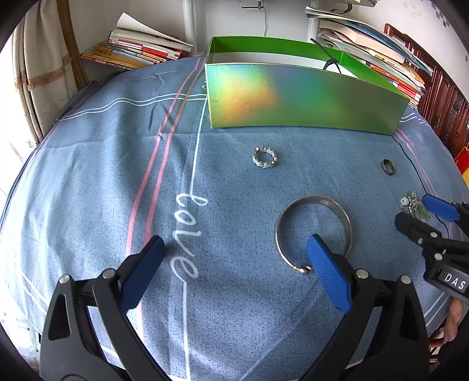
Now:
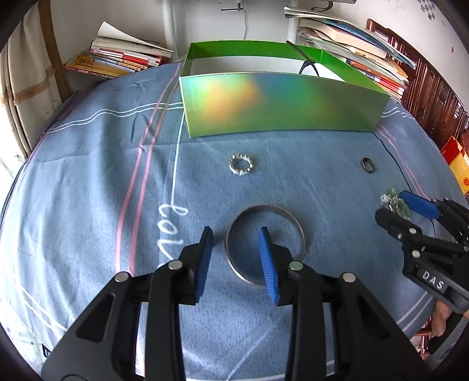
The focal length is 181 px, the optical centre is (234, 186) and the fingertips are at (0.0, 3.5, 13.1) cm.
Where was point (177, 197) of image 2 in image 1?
[197, 187]
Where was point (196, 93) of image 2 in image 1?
[221, 82]
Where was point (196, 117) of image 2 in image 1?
[219, 107]
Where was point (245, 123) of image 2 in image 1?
[269, 117]
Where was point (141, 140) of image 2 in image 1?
[160, 128]
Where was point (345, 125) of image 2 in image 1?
[366, 127]
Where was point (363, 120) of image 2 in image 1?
[383, 123]
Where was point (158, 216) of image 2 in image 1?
[175, 205]
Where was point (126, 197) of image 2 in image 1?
[142, 184]
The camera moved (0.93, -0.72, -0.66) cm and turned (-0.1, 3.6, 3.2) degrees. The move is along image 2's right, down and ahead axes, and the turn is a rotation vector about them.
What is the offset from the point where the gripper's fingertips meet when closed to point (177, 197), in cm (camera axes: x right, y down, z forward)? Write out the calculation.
Same point in image 1: (197, 187)
Lens distortion: small
Without the rotation = (197, 187) rotated by (0.1, -3.6, -3.2) degrees = (185, 189)
Parallax in x = 185 - 177 = 8 px, too small to triangulate
Depth: about 14.7 cm
Right of the camera: about -4.8 cm
Down from the camera: about 1.0 cm
From the fingertips = (right, down, depth) - fingertips = (-4.8, 1.0, 14.7) - (0.0, 3.5, 13.1) = (-4.8, -2.5, 1.6) cm
Between the fingers? no
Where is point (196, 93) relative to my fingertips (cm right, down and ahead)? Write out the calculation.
Same point in image 1: (221, 82)
Lens distortion: too large to triangulate
Depth: about 14.4 cm
Right of the camera: about -3.4 cm
Down from the camera: about -8.3 cm
From the fingertips = (right, down, depth) - fingertips = (-3.4, -8.3, 14.4) - (0.0, 3.5, 13.1) = (-3.4, -11.8, 1.3) cm
Between the fingers? no
